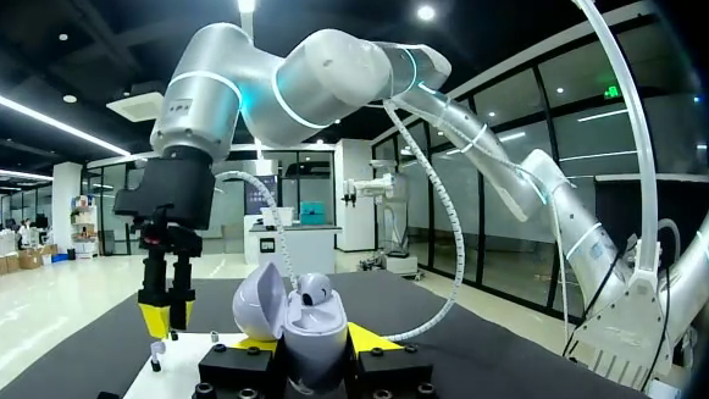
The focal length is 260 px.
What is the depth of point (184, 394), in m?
0.181
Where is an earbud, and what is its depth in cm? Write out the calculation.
Pixel: (315, 288)
Opposite edges: (298, 289), (331, 289)
Span in the image = 331 - 298 = 33 px
Physical span ≈ 1.5 cm
Distance from the camera = focal length · physical span / span in the image = 260 · 1.5 / 33 = 11.8 cm
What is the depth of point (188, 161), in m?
0.222
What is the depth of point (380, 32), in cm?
213.6
